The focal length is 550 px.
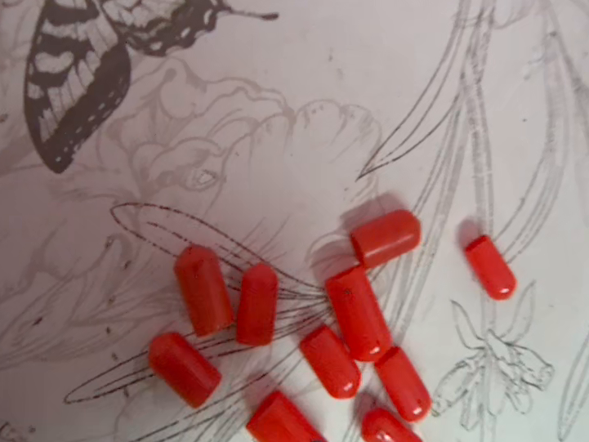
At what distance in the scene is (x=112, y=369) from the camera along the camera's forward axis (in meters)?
0.141

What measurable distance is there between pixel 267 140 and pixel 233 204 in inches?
0.70

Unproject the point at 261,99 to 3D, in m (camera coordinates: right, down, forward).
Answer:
(-0.008, -0.030, 0.146)

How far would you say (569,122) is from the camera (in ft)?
0.526

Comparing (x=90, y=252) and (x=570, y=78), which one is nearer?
(x=90, y=252)

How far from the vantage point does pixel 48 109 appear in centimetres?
13.9

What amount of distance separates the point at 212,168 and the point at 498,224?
0.082 metres

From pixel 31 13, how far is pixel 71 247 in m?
0.052

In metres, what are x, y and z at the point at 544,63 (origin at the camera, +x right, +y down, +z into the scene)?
(0.078, -0.046, 0.159)

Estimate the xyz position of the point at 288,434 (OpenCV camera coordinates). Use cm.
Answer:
(0.0, 4.8, 14.1)

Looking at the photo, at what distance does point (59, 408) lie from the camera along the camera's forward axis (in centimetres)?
13.9

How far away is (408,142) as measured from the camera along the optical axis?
152mm

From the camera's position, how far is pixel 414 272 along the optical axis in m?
0.152

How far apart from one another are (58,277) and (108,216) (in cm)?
1.6

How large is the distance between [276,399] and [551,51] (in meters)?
0.125

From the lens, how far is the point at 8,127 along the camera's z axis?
0.452 feet

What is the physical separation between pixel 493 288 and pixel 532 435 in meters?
0.044

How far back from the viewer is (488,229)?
0.511 feet

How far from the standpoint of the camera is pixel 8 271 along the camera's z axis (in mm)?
138
